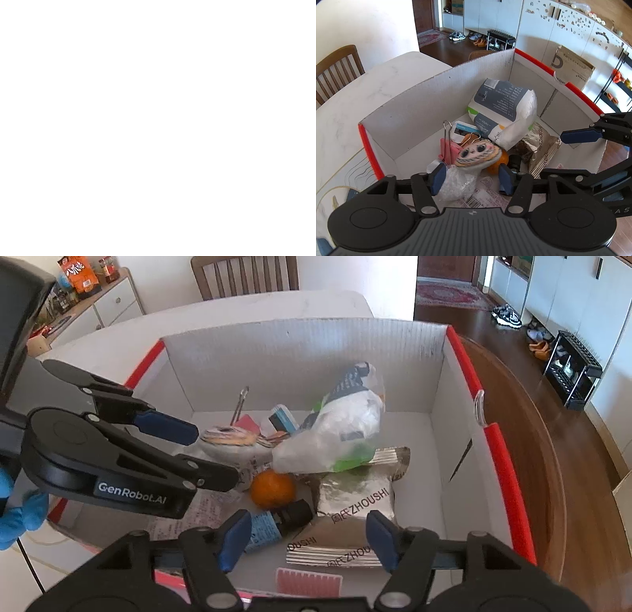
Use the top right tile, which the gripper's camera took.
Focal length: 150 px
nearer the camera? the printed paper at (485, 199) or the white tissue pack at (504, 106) The printed paper.
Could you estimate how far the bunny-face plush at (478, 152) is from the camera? 17.0 centimeters.
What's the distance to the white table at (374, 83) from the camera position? 33.8 centimeters.
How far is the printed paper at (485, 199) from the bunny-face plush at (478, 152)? 5.5 centimeters.
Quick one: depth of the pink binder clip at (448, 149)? 20.0 centimeters.
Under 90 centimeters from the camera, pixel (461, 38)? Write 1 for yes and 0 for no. 0
